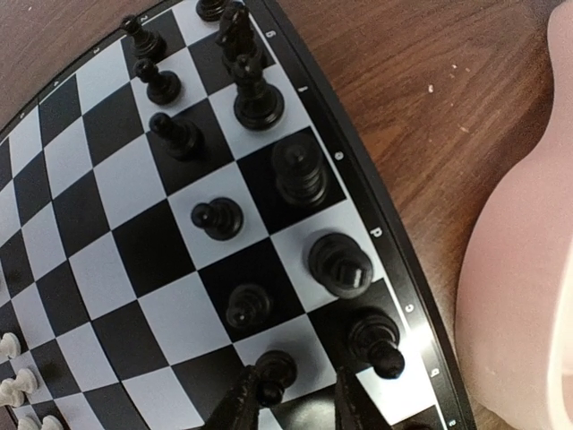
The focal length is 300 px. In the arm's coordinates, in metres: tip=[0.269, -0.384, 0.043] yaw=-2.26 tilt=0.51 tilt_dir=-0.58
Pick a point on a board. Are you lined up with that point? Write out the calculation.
Board: pixel (116, 288)
Where the gripper would land: (299, 368)
Error right in the image ~ -0.080 m
Error up in the image ~ 0.025 m
Image right, in the arm's axes = (cos(yaw), sin(yaw)) = (cos(-2.26), sin(-2.26)) = (-0.636, -0.772)
Image up, in the arm's axes = (-sin(yaw), cos(yaw)) = (0.772, -0.636)
Move = error right * image right + error up * image up = -0.080 * (-0.636, -0.772) + 0.025 * (0.772, -0.636) = (0.070, 0.046) m
Target = tip + move = (0.269, -0.384) + (0.070, 0.046) = (0.339, -0.338) m
Distance to move = sqrt(0.070**2 + 0.046**2) = 0.084 m
Lined up (within 0.02 m)? 0.084 >= 0.02, so no
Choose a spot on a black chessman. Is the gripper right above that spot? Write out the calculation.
Black chessman: pixel (148, 44)
Where the gripper would land: (299, 368)
Error right in the image ~ -0.071 m
Error up in the image ~ 0.136 m
Image right, in the arm's axes = (cos(yaw), sin(yaw)) = (cos(-2.26), sin(-2.26)) = (-0.636, -0.772)
Image up, in the arm's axes = (-sin(yaw), cos(yaw)) = (0.772, -0.636)
Move = error right * image right + error up * image up = -0.071 * (-0.636, -0.772) + 0.136 * (0.772, -0.636) = (0.150, -0.032) m
Target = tip + move = (0.269, -0.384) + (0.150, -0.032) = (0.419, -0.416) m
Distance to move = sqrt(0.150**2 + (-0.032)**2) = 0.153 m
Lined up (within 0.02 m)? 0.153 >= 0.02, so no
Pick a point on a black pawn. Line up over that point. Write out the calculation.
Black pawn: pixel (164, 84)
Where the gripper would land: (299, 368)
Error right in the image ~ -0.056 m
Error up in the image ~ 0.111 m
Image right, in the arm's axes = (cos(yaw), sin(yaw)) = (cos(-2.26), sin(-2.26)) = (-0.636, -0.772)
Image up, in the arm's axes = (-sin(yaw), cos(yaw)) = (0.772, -0.636)
Move = error right * image right + error up * image up = -0.056 * (-0.636, -0.772) + 0.111 * (0.772, -0.636) = (0.121, -0.027) m
Target = tip + move = (0.269, -0.384) + (0.121, -0.027) = (0.390, -0.411) m
Distance to move = sqrt(0.121**2 + (-0.027)**2) = 0.124 m
Lined up before the move (within 0.02 m)? 0.124 >= 0.02, so no
